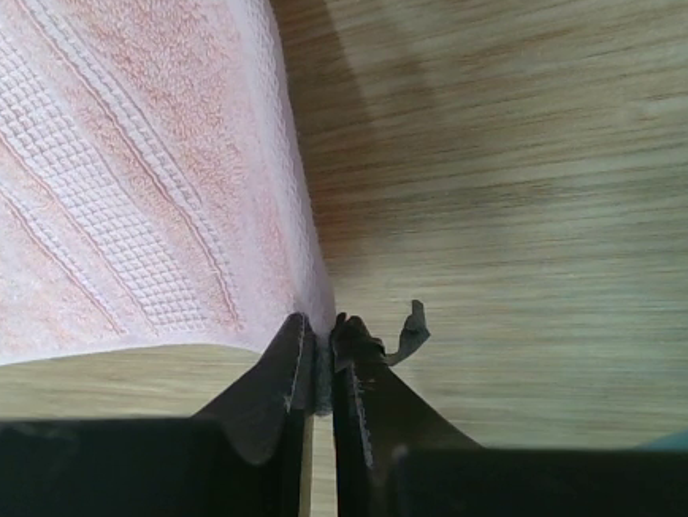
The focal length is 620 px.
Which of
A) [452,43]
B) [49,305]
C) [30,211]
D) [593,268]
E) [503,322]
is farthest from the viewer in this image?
[49,305]

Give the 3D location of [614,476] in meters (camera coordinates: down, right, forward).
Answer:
(0.012, 0.015, 0.033)

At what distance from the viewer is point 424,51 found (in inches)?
4.94

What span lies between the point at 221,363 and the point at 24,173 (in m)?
0.092

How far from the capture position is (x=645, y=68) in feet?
0.373

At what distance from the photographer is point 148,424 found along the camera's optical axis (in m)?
0.037

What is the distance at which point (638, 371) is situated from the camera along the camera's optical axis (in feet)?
0.532

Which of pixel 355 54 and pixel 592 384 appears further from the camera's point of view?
pixel 592 384

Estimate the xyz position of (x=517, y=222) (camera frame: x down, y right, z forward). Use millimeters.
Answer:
(-8, 40, 145)

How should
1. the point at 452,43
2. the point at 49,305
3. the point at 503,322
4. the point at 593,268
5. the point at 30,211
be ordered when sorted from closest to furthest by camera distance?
the point at 452,43
the point at 593,268
the point at 503,322
the point at 30,211
the point at 49,305

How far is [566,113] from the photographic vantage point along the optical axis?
12.4 cm

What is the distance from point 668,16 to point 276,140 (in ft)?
0.271

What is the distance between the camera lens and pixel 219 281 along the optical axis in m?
0.184

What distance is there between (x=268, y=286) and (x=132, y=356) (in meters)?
0.095

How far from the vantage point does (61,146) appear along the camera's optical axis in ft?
0.546

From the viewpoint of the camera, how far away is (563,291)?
153 mm

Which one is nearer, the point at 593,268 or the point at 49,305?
the point at 593,268

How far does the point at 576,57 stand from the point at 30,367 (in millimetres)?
263

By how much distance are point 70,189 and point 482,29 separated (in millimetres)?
123

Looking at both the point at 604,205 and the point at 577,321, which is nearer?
the point at 604,205

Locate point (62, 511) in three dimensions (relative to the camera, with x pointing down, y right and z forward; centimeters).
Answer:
(1.3, -1.5, 3.2)

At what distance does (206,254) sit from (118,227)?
29 mm

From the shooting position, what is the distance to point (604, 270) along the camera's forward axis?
5.72 inches
